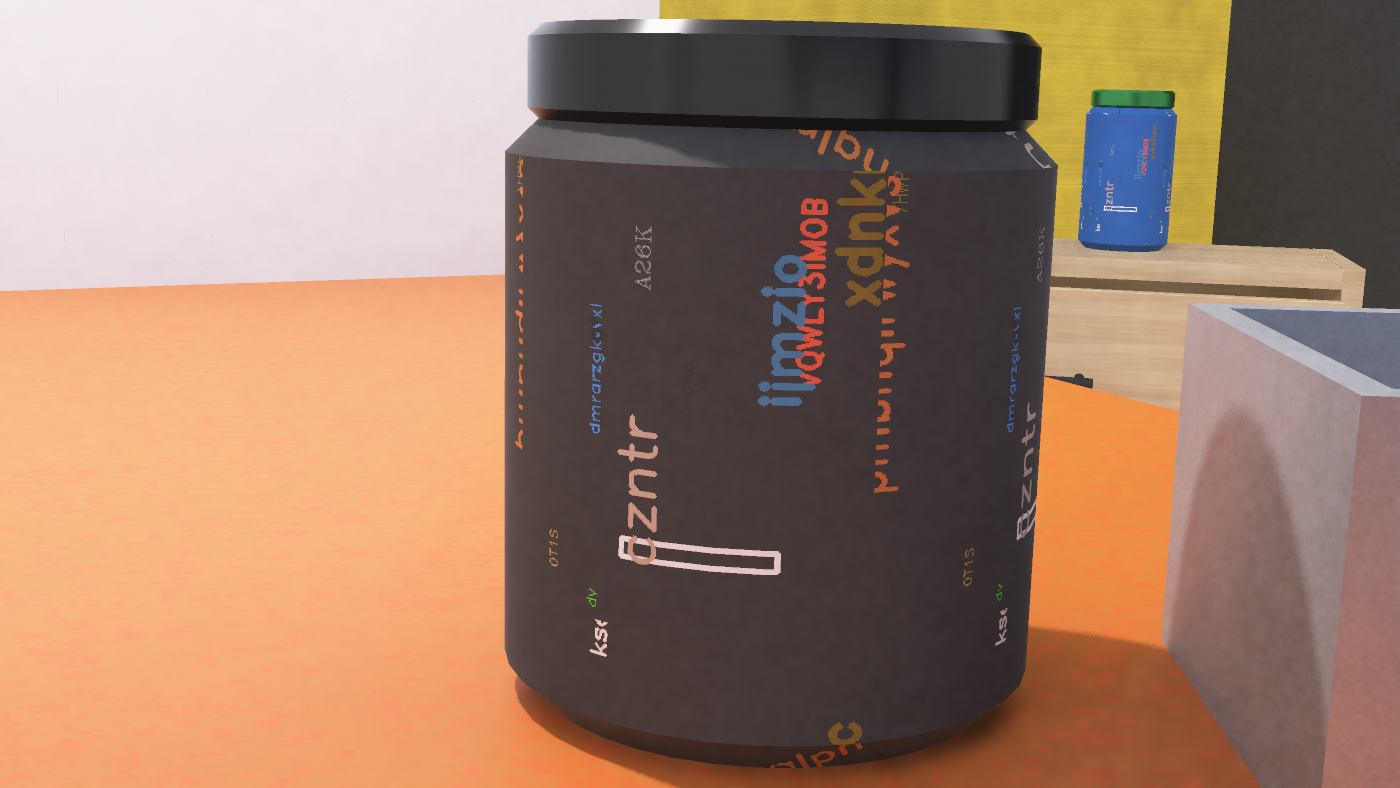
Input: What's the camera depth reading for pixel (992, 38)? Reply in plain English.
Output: Seen from the camera, pixel (992, 38) lies at a depth of 232 mm.
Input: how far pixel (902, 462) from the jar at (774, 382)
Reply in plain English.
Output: A straight line from pixel (902, 462) to the jar at (774, 382) would be 23 mm long.
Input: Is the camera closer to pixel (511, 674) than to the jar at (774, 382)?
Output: no
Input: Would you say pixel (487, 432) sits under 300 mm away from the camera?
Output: no
